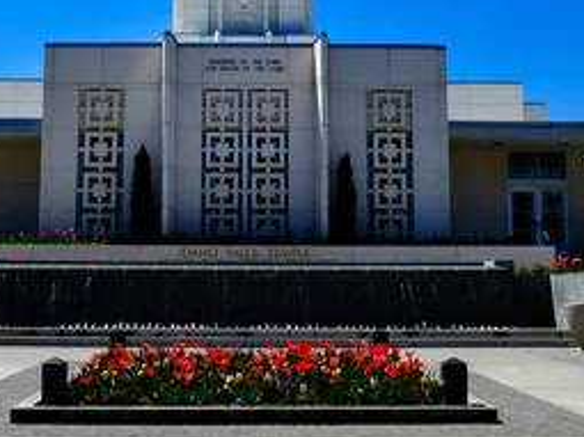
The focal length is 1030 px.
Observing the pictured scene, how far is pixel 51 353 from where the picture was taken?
19.7 meters

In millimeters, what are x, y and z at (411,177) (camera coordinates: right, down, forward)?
(3698, -1302, 32343)

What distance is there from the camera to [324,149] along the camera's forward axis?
31.4m

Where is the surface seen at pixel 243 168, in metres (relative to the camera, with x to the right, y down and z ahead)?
(-1.50, -1.57, 32.03)

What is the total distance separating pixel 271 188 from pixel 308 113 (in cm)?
268

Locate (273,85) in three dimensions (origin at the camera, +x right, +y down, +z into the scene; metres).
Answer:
(-0.58, -4.21, 32.50)

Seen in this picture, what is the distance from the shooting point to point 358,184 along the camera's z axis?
105 feet

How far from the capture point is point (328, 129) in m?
32.1

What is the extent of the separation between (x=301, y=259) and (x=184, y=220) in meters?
4.65

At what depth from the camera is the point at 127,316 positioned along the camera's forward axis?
23.4m

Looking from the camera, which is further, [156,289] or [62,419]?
[156,289]

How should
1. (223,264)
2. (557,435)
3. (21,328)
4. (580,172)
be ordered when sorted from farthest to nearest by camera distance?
1. (580,172)
2. (223,264)
3. (21,328)
4. (557,435)

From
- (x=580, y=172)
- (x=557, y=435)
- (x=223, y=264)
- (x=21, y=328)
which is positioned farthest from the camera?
(x=580, y=172)

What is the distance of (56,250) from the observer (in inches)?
1119

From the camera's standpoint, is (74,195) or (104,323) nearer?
(104,323)

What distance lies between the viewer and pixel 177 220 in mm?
31709

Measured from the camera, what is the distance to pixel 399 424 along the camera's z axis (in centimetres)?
1120

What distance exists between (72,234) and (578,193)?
1793cm

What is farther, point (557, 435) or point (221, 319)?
point (221, 319)

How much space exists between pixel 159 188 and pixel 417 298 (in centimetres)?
1073

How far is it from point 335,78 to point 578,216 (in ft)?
34.3

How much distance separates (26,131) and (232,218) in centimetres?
713

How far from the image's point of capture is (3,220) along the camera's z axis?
117 ft
